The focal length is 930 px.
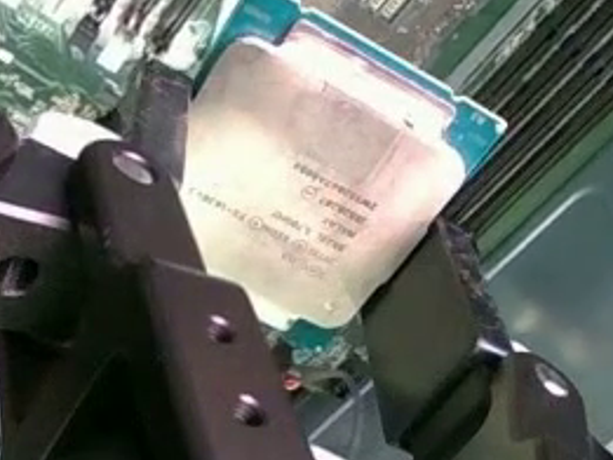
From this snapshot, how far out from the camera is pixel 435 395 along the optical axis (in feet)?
0.451

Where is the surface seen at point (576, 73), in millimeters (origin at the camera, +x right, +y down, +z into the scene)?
(83, -48, 298)

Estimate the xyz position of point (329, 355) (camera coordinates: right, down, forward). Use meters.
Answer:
(0.008, 0.048, 0.359)

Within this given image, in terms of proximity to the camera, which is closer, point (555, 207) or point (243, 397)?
point (243, 397)

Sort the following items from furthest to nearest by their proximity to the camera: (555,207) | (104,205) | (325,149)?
(555,207) > (325,149) > (104,205)

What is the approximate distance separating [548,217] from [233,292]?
243mm

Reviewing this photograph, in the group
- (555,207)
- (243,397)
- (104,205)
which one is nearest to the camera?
(243,397)

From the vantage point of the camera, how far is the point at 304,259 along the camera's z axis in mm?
156

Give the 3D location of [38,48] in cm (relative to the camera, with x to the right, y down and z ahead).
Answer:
(-8.5, -5.8, 29.0)

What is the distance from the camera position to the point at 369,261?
15.8 centimetres

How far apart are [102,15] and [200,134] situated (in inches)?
5.83

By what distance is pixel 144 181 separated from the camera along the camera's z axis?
0.113m

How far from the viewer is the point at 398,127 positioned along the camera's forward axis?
14.5 cm

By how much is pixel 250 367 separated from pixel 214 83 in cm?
6.4

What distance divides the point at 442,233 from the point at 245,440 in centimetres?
8.4

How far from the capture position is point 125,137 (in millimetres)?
129

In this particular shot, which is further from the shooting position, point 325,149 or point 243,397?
point 325,149

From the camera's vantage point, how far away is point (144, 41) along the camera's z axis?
0.284 meters

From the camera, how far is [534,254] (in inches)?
12.54

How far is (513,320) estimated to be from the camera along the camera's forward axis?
0.309 metres

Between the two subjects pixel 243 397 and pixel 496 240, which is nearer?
pixel 243 397

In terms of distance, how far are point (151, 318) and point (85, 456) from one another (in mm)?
14
